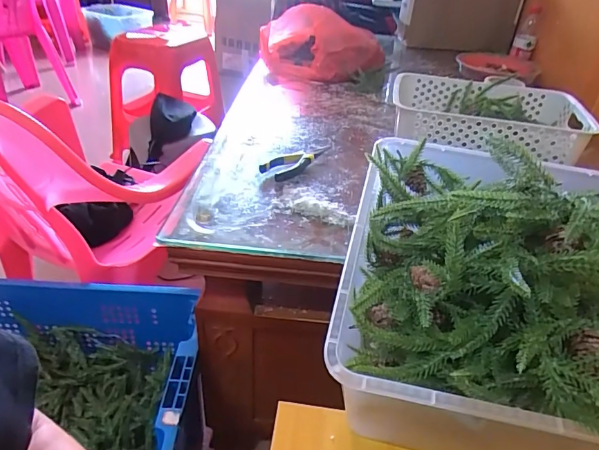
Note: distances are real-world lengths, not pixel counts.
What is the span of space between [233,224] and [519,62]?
1288mm

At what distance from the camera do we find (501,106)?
2.642 ft

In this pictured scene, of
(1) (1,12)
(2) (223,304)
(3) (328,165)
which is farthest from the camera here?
(1) (1,12)

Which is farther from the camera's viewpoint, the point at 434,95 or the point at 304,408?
the point at 434,95

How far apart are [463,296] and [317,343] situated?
370mm

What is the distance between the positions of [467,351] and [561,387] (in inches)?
2.43

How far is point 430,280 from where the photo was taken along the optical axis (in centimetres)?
34.7

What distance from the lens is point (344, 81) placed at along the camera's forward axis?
1.219 metres

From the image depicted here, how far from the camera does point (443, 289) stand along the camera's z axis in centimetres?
33.8

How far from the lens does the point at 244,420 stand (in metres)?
0.831

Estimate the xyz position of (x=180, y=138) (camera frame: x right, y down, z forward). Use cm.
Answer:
(-38.5, -27.8, 144.2)

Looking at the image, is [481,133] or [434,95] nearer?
[481,133]

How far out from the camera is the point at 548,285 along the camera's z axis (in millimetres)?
314

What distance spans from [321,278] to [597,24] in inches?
42.20

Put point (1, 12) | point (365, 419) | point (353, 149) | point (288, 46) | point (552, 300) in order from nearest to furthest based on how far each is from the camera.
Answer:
point (552, 300) → point (365, 419) → point (353, 149) → point (288, 46) → point (1, 12)

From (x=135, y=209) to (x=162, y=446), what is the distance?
60.5cm

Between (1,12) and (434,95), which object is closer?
(434,95)

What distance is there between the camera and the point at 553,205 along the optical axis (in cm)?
34.4

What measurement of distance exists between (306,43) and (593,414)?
1.268 meters

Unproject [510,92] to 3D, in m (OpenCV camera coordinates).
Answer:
(0.387, -0.242, 0.818)

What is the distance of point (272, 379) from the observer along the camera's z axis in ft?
2.460

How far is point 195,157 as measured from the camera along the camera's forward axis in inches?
33.65

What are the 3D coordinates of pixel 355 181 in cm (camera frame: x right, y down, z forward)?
(9.1, -7.1, 73.1)
